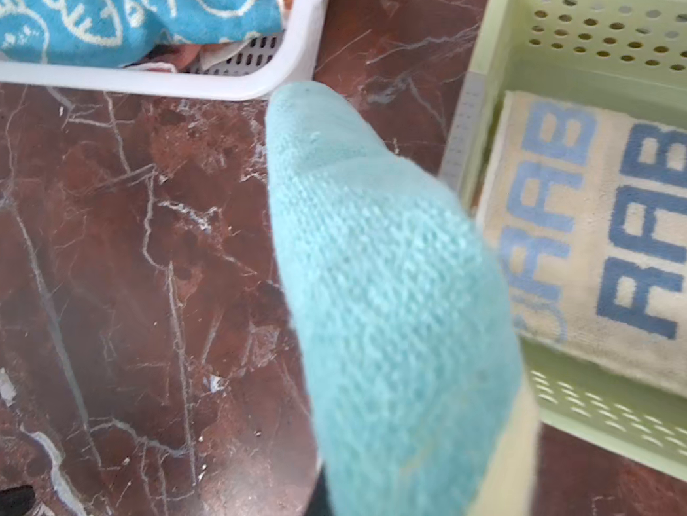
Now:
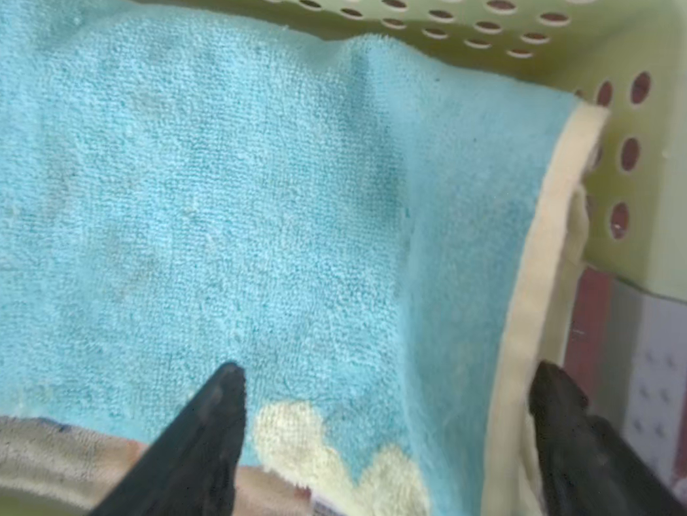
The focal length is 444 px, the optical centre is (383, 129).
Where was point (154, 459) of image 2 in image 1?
on the gripper
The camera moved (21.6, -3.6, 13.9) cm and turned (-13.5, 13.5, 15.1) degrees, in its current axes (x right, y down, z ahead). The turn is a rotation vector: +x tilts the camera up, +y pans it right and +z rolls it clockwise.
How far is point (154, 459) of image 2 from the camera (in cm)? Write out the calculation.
Match in image 1: it moves with the camera, so can't triangulate
Depth by eye ~ 6.9 cm
